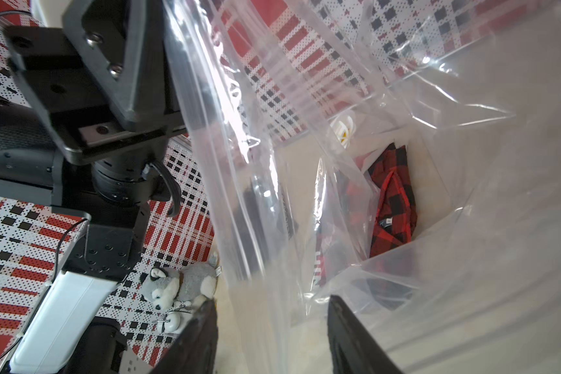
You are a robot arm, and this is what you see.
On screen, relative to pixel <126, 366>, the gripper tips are higher.
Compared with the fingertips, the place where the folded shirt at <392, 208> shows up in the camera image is higher.
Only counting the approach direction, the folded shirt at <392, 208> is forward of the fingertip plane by 31 centimeters.
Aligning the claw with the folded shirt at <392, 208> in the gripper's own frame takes 24 centimeters right and 13 centimeters down.
